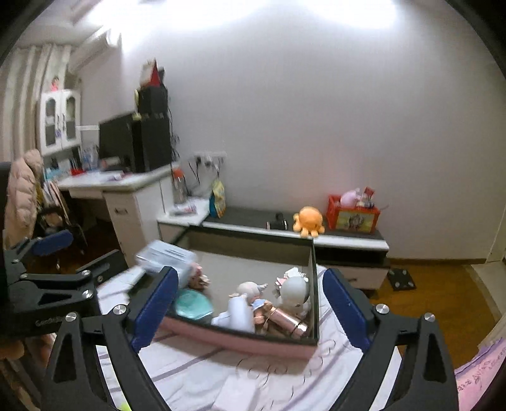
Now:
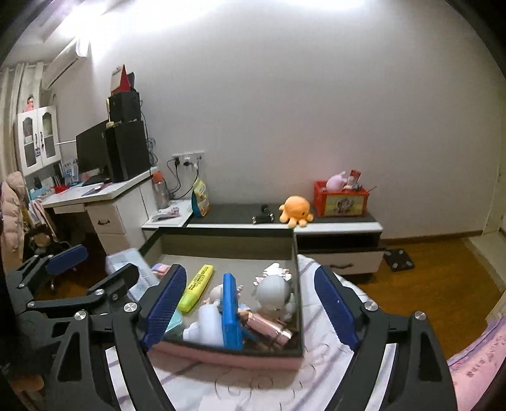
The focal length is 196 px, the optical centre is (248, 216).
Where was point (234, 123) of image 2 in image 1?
[259, 130]
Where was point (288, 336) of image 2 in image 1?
[304, 329]
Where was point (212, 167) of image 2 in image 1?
[233, 171]
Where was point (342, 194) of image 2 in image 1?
[354, 211]
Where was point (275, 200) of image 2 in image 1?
[289, 209]
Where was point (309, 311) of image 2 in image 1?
[321, 311]
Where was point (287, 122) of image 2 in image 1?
[309, 135]
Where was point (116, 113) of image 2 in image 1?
[143, 107]
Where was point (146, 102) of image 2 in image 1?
[173, 100]
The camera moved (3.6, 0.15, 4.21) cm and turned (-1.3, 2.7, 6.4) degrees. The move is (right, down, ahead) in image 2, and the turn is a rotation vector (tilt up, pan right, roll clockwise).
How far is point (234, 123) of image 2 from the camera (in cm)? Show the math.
Same point in image 1: (259, 130)
Lens distortion: too large to triangulate
Depth by eye ≈ 112.6 cm
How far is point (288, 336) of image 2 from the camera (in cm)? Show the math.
Same point in image 1: (304, 329)
Lens distortion: too large to triangulate
Depth by eye ≈ 17.6 cm
